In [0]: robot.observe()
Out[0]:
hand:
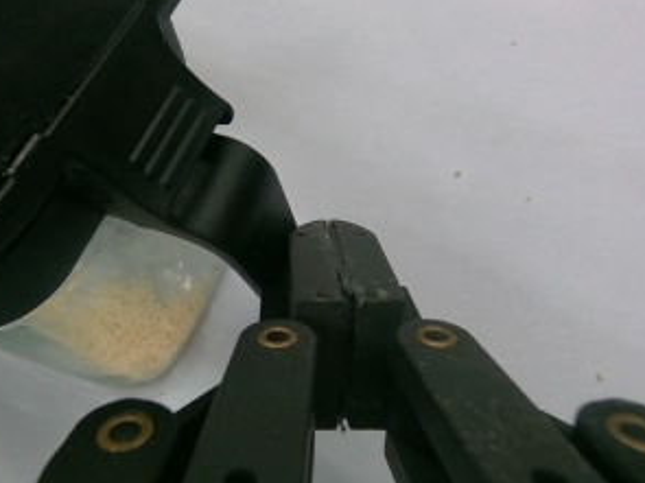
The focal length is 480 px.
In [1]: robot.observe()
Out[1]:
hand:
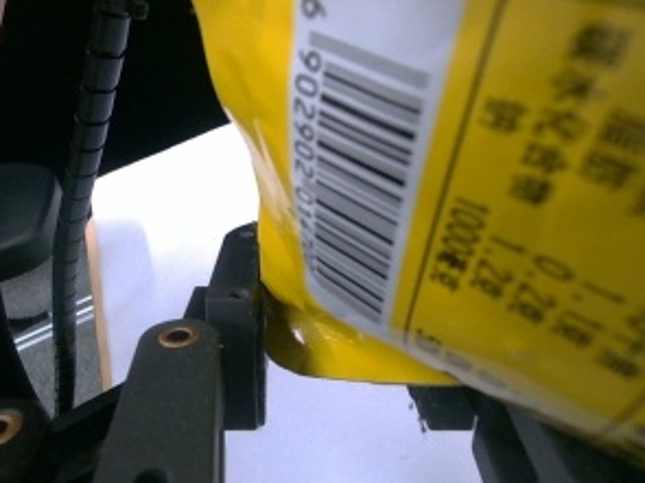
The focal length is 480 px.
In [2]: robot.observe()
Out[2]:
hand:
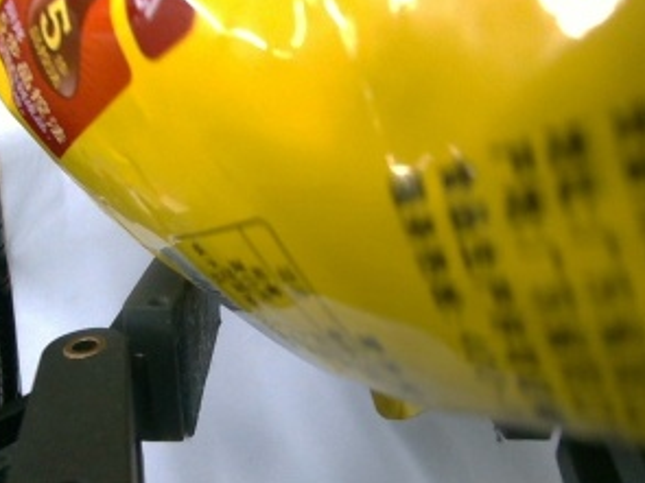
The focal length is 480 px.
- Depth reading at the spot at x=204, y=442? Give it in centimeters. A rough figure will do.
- By my estimate, the spot at x=204, y=442 is 14 centimeters from the camera.
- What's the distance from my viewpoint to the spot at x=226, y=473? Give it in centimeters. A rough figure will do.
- Looking through the camera, the spot at x=226, y=473 is about 14 centimeters away.
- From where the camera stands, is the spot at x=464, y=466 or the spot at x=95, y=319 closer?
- Between the spot at x=464, y=466 and the spot at x=95, y=319, the lens is nearest to the spot at x=464, y=466.
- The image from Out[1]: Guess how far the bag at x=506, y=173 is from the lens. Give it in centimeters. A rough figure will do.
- The camera is separated from the bag at x=506, y=173 by 4 centimeters.
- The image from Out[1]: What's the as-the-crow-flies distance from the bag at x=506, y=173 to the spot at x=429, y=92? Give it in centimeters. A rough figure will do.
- The actual distance between the bag at x=506, y=173 and the spot at x=429, y=92 is close to 1 centimeter.
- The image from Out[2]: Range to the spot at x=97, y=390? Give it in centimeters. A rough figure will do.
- The range from the camera to the spot at x=97, y=390 is 6 centimeters.
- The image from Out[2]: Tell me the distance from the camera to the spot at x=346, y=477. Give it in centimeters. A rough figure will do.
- The spot at x=346, y=477 has a depth from the camera of 13 centimeters.
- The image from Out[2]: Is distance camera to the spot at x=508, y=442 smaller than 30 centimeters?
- yes
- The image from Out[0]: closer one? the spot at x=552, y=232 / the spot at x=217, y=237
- Of the spot at x=217, y=237 and the spot at x=552, y=232, the one nearer the lens is the spot at x=217, y=237.
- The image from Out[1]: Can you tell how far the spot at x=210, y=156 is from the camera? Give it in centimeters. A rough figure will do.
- The spot at x=210, y=156 lies at roughly 34 centimeters from the camera.
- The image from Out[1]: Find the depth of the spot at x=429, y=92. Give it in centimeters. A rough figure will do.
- Looking through the camera, the spot at x=429, y=92 is about 4 centimeters away.
